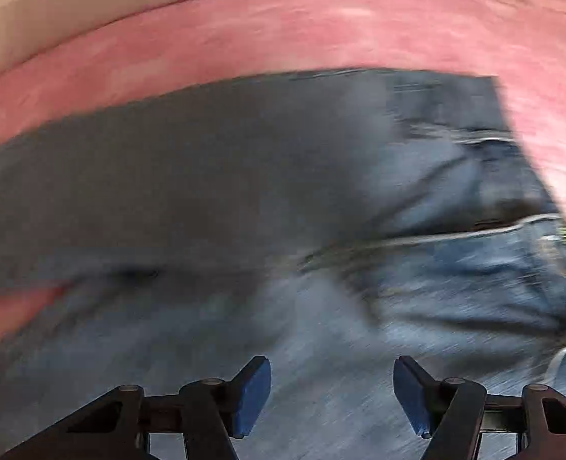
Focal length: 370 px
- the depth at the spot at pixel (67, 324)?
- approx. 7.7 inches
- How far away from the viewer does the spot at pixel (32, 166) sit?
- approx. 12.7 inches
- What's the distance to the spot at pixel (447, 305) from the camera position?
- approx. 7.3 inches
- Of the spot at pixel (72, 0) and the spot at pixel (342, 57), which has the smaller depth?
- the spot at pixel (342, 57)
